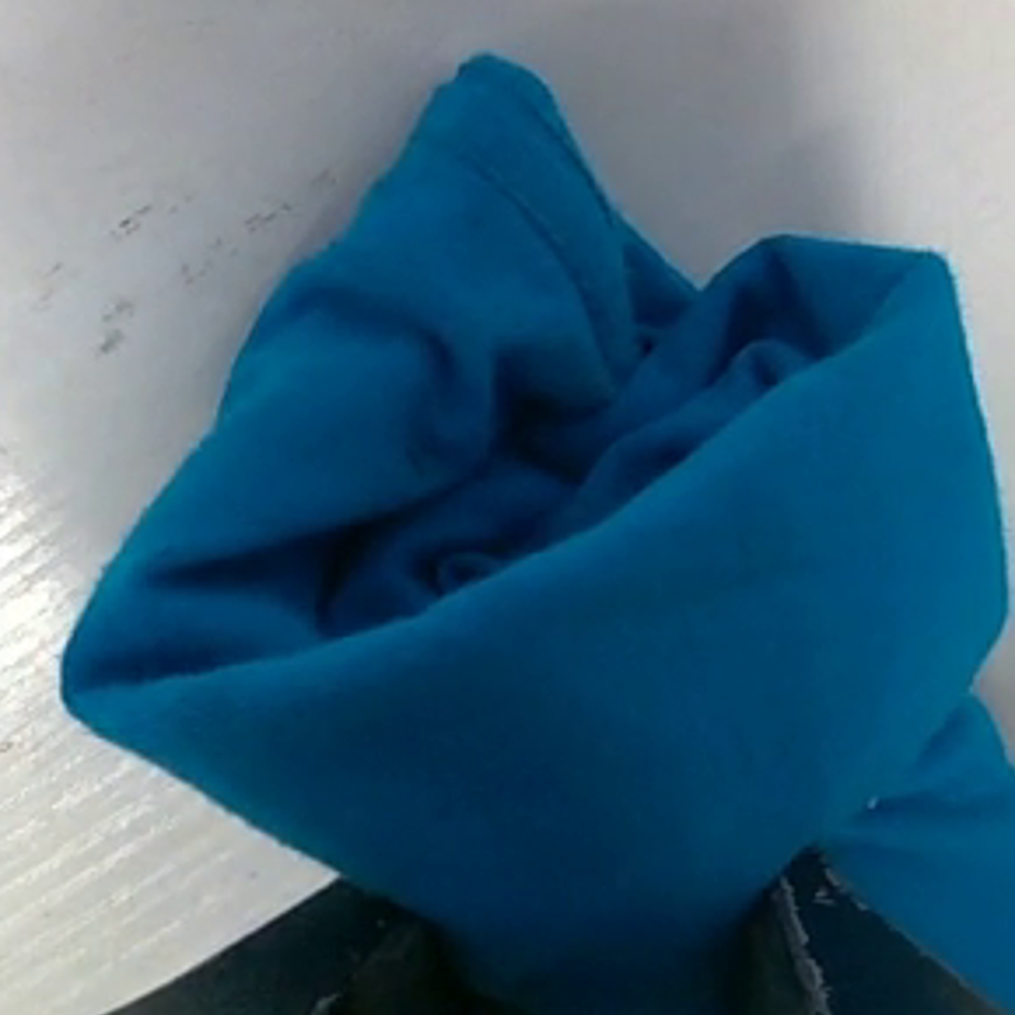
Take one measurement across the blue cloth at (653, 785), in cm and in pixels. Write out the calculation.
True size: about 6.7 cm
Endpoints: (474, 982), (981, 427)
Apparent size = sqrt((981 - 474)^2 + (982 - 427)^2) = 752 px
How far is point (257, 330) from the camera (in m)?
0.12
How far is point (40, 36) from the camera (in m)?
0.11
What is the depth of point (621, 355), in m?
0.13
